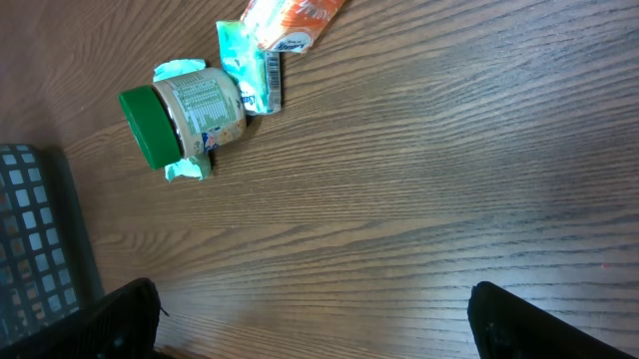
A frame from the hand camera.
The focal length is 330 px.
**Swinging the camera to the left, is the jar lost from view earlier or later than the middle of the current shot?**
Later

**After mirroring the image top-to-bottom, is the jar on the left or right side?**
Left

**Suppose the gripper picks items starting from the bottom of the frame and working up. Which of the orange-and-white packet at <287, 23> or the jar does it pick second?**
The orange-and-white packet

